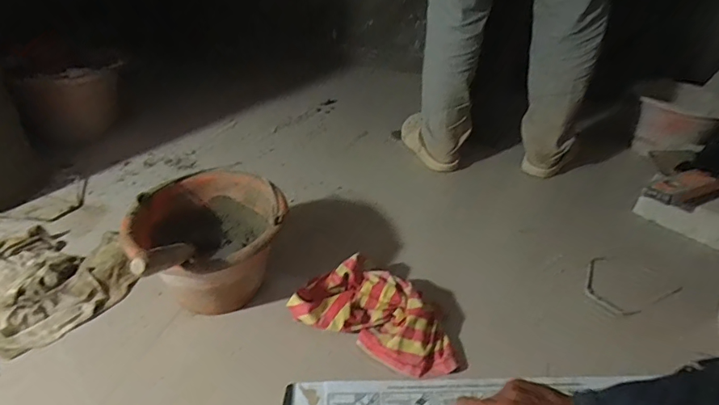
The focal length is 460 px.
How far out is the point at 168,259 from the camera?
595 mm

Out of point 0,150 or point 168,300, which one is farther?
point 0,150

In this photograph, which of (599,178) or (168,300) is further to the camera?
(599,178)

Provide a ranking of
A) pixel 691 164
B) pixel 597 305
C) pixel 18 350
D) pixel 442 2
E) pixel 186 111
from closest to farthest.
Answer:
pixel 18 350
pixel 597 305
pixel 442 2
pixel 691 164
pixel 186 111

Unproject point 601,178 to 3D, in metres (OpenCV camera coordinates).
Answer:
(0.586, -0.059, 1.125)

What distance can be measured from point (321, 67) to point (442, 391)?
1.325 metres

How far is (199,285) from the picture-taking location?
0.707 m

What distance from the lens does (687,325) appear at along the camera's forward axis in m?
0.785

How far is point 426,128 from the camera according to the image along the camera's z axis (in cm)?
109.5

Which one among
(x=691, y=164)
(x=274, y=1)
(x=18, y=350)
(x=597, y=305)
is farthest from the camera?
(x=274, y=1)

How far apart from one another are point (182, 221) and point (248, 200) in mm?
118

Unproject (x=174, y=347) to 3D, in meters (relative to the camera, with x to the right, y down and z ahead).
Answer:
(-0.292, 0.229, 0.721)

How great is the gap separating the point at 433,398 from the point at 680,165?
31.87 inches

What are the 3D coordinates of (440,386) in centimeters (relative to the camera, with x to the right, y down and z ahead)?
(11.9, 27.0, 67.8)

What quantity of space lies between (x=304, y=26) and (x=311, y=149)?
0.598 metres

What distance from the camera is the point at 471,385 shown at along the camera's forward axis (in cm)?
67.5

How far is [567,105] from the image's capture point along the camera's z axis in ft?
3.609

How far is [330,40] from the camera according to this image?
164.0cm

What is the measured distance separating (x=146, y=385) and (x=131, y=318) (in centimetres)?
12.7

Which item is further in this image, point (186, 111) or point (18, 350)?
point (186, 111)

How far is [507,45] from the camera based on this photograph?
109.3 centimetres

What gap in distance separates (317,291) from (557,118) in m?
0.751

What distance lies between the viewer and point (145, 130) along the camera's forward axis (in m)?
1.219
